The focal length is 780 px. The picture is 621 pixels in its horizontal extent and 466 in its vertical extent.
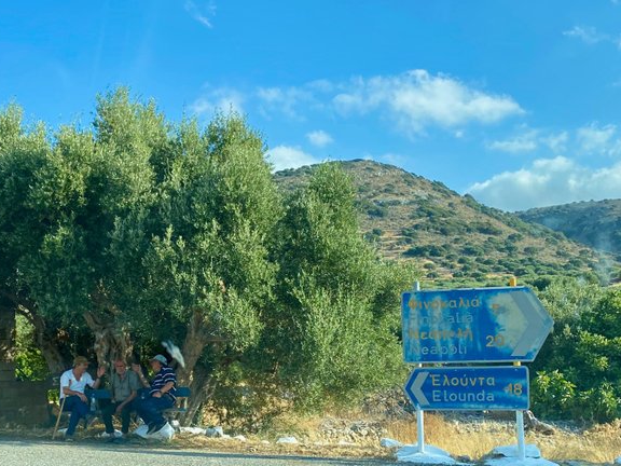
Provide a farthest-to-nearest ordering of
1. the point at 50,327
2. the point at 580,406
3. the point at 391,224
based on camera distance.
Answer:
the point at 391,224 > the point at 580,406 > the point at 50,327

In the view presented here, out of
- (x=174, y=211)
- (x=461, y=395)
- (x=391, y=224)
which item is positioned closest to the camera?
(x=461, y=395)

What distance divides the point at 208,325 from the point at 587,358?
58.5 ft

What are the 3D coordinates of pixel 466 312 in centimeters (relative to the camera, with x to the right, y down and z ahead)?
(240, 122, 1218)

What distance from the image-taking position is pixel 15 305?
18372 millimetres

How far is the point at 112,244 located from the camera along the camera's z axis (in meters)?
14.2

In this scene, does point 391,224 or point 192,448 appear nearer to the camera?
point 192,448

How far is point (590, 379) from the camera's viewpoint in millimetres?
27819

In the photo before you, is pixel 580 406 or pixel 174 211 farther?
pixel 580 406

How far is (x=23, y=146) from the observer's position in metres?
15.8

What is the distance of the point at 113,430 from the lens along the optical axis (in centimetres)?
1463

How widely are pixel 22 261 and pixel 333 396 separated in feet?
22.1

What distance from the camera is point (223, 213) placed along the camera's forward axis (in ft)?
47.4

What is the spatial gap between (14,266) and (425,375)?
918 centimetres

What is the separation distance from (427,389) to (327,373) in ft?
8.72

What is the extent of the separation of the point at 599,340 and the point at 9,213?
21.0 metres

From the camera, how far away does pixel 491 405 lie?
1193cm

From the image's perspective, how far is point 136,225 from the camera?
47.1ft

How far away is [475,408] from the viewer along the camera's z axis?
1190cm

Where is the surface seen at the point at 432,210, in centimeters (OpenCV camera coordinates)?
(1192, -216, 7689)

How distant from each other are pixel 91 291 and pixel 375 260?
5931 mm

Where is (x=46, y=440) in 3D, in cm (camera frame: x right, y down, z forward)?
(-485, 382, 1420)

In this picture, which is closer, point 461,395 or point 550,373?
point 461,395
